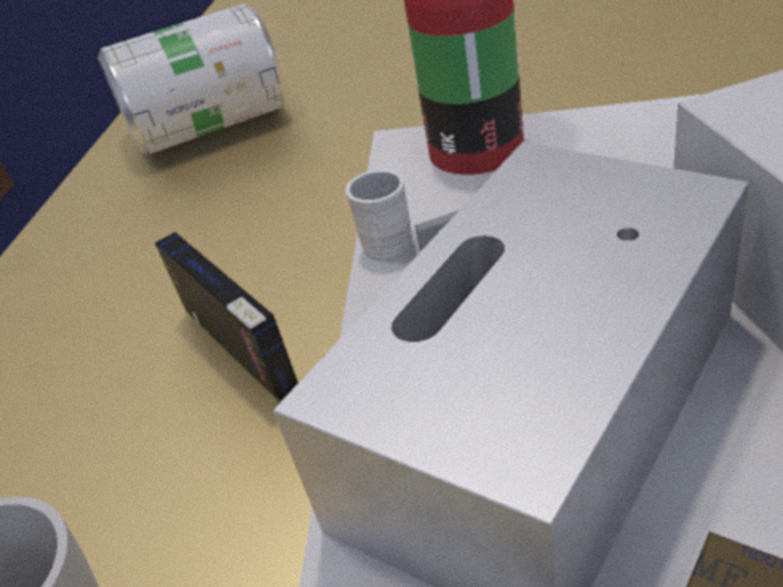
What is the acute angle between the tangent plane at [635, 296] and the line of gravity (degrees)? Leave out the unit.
90
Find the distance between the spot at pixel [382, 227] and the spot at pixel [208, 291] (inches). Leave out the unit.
4.1
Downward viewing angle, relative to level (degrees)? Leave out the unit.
38
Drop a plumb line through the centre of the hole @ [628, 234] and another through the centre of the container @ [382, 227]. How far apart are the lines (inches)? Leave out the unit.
6.4
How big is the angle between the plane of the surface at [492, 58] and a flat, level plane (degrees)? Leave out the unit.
90
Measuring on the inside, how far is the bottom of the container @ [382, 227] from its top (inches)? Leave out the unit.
1.3
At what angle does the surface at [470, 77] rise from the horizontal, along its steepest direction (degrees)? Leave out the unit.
90
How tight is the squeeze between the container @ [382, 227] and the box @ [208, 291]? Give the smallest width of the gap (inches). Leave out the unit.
3.2
